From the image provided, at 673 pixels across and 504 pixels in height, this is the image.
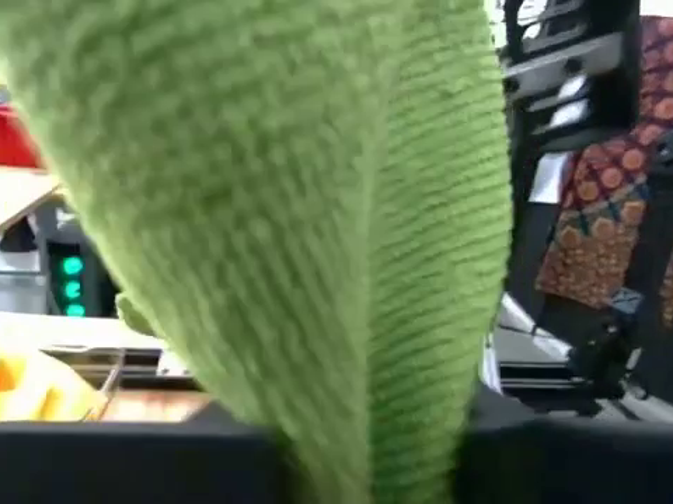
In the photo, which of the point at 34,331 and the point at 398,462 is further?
the point at 34,331

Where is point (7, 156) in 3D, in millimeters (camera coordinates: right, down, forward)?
(-1386, -406, 1799)

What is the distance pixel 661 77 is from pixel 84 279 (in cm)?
290.0

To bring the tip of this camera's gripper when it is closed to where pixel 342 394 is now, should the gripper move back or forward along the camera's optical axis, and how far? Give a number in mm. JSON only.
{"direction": "back", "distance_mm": 49}

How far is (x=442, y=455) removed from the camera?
63 mm

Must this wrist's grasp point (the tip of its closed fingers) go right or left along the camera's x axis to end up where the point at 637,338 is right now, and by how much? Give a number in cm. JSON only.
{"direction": "right", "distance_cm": 44.9}

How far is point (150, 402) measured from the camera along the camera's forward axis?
0.587 m

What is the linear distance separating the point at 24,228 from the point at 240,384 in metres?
3.613

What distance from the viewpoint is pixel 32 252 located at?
3008mm

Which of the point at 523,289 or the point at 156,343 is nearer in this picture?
the point at 156,343

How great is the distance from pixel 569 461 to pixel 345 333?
0.097ft

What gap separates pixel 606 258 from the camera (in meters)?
2.497

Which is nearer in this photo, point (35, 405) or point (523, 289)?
point (35, 405)

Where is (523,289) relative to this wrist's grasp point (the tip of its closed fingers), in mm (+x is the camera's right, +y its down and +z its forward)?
(1188, 219, 2886)

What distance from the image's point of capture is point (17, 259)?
2.889 metres

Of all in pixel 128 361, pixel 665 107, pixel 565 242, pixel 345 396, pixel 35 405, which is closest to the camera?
pixel 345 396

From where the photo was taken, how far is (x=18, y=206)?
1357mm

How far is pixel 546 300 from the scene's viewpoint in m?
2.838

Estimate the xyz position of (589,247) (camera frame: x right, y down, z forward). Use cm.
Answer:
(138.0, -2.6, 258.7)

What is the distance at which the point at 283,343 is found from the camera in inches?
2.39

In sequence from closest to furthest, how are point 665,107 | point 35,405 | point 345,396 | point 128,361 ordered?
point 345,396
point 35,405
point 128,361
point 665,107

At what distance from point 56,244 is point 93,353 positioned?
172.0 centimetres

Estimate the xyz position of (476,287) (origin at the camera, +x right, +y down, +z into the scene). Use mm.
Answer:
(22, 6, 74)

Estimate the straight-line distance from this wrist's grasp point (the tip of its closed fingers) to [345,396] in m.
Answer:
0.049

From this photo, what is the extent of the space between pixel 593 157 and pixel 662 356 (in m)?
1.074

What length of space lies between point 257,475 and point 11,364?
546mm

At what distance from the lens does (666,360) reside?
7.377 feet
